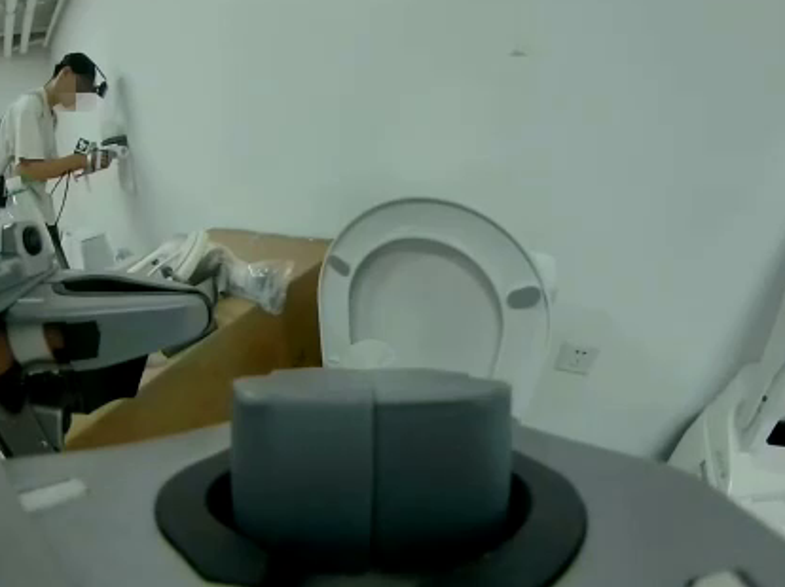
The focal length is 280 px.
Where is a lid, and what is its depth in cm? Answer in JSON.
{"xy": [421, 281], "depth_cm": 39.6}
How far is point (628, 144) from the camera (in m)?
0.36
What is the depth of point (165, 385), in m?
0.34
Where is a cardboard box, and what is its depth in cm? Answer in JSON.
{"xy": [186, 389], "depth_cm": 37.0}
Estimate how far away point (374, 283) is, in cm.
43.4
